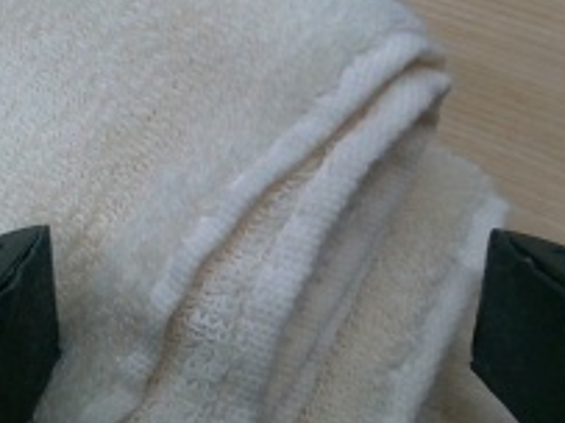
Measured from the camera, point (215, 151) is 9 cm away.
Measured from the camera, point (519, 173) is 14 cm away.
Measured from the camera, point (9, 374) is 7 cm away.
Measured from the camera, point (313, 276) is 9 cm away.
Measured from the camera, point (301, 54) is 9 cm away.
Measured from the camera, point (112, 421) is 8 cm away.
